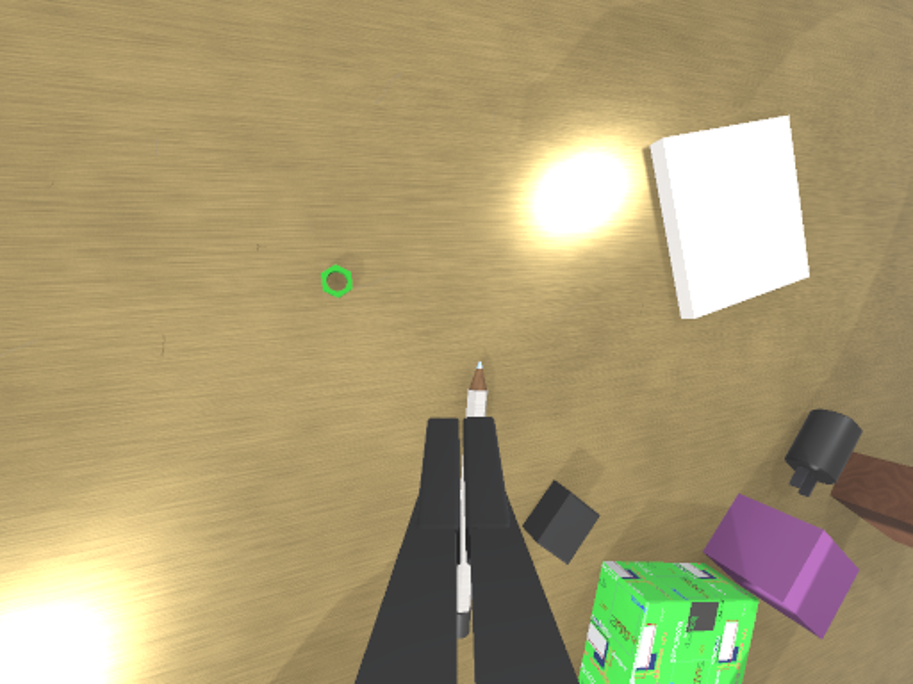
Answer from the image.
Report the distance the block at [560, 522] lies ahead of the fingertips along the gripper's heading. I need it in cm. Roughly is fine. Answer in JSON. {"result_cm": 6}
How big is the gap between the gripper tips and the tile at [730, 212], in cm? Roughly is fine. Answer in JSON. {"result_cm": 24}
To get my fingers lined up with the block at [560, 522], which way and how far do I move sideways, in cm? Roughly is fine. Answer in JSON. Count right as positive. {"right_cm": 5}
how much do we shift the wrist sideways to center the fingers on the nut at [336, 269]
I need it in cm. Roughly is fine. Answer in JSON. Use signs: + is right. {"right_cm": -5}
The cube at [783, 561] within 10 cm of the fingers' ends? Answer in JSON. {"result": false}
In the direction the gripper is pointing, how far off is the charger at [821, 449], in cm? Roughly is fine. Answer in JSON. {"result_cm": 12}
